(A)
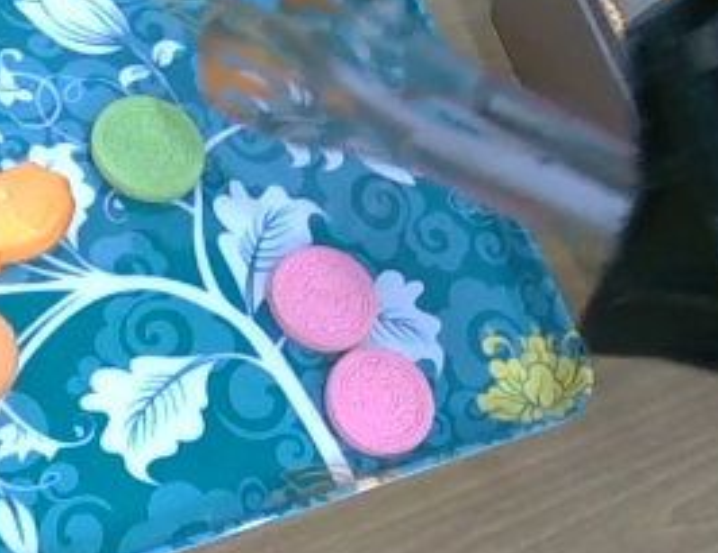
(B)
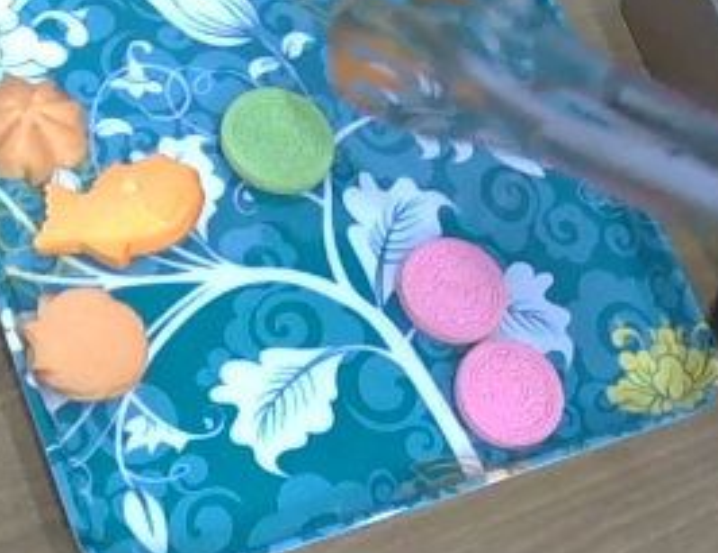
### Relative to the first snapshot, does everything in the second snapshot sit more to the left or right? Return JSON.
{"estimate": "right"}

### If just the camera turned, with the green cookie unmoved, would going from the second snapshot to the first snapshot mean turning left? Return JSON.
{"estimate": "no"}

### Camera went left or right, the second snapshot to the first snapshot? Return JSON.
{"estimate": "right"}

